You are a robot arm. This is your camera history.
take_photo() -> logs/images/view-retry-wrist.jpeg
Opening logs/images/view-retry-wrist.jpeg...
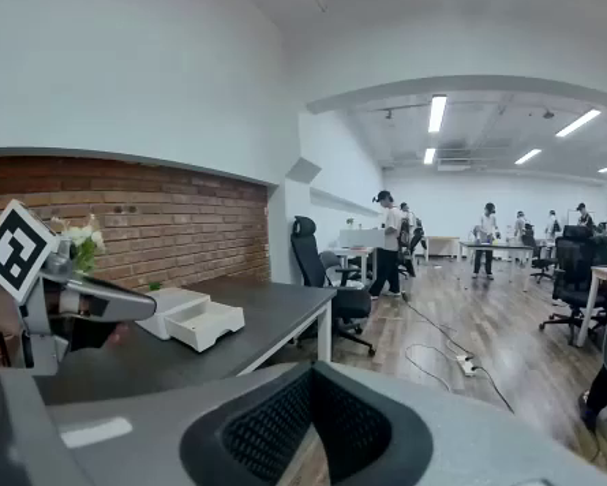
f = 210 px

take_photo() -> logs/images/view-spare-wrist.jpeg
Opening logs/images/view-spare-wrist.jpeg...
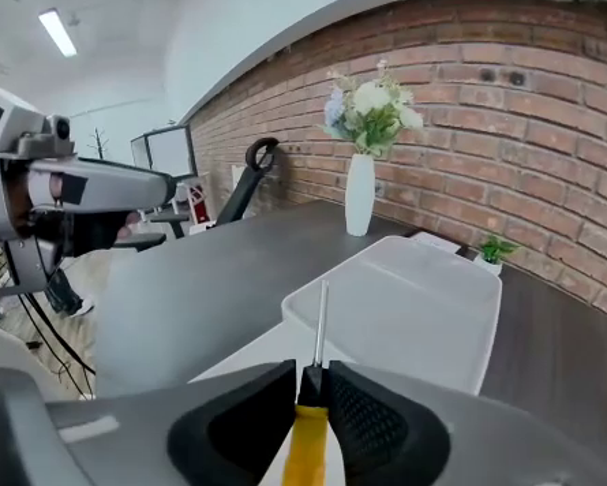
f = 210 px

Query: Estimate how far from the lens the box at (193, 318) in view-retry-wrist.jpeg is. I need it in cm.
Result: Looks like 61.0 centimeters.
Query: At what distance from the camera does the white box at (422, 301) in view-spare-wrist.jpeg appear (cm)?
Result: Roughly 20.9 centimeters from the viewpoint.
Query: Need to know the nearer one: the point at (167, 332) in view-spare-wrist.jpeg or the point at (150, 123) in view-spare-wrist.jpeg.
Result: The point at (167, 332) in view-spare-wrist.jpeg.
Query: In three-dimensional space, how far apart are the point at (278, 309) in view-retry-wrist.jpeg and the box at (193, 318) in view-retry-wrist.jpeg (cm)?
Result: Close to 30.4 centimeters.
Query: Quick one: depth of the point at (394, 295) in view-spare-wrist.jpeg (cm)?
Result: 22.0 centimeters or so.
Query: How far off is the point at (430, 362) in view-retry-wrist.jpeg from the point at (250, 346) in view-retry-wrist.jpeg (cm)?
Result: It's about 152.8 centimeters.
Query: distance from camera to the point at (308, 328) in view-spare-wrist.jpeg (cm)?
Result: I'd estimate 17.9 centimeters.
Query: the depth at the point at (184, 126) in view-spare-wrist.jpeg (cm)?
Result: Estimated at 147.0 centimeters.
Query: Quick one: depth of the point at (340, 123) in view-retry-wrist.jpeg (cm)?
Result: 297.6 centimeters, roughly.
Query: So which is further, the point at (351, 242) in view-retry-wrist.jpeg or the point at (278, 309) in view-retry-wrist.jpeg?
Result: That would be the point at (351, 242) in view-retry-wrist.jpeg.
